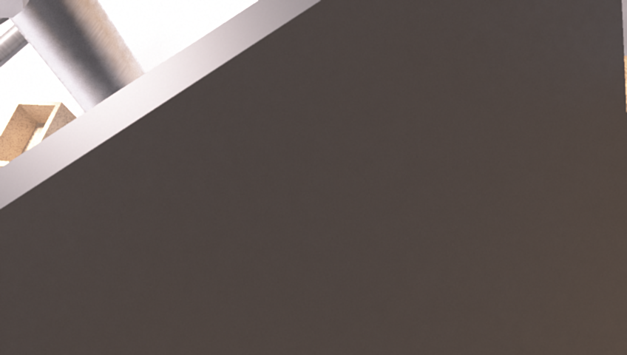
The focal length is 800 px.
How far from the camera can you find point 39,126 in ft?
3.159

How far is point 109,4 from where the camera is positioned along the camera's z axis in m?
1.054

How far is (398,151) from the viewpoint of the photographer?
1.257 ft

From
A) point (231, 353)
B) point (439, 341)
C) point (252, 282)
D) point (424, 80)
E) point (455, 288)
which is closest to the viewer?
point (424, 80)

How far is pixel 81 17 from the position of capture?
461 millimetres

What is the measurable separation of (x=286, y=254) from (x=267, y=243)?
0.017 meters

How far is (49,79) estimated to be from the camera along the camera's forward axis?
1.011 m

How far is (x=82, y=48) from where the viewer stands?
0.473m

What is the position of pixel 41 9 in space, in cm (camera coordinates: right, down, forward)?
(-15.0, -9.3, 44.2)

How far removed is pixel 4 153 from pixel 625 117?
0.711 metres

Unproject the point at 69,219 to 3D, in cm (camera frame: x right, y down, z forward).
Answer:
(-9.7, 1.7, 31.7)

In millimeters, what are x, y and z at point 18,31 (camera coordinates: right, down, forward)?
(-388, -192, 1053)

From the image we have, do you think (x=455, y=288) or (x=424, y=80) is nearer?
(x=424, y=80)

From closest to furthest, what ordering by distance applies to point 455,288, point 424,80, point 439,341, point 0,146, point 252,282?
1. point 424,80
2. point 252,282
3. point 455,288
4. point 439,341
5. point 0,146

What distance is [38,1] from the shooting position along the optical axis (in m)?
0.437

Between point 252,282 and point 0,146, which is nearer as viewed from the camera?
point 252,282

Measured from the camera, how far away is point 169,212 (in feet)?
1.116

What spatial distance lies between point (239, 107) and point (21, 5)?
16.8 centimetres

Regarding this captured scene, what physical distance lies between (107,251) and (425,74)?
158 millimetres

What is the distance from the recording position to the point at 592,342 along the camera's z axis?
2.220ft

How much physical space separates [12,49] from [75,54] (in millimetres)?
646

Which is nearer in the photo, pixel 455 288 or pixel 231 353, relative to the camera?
pixel 231 353

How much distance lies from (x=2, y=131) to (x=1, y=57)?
17.8 centimetres
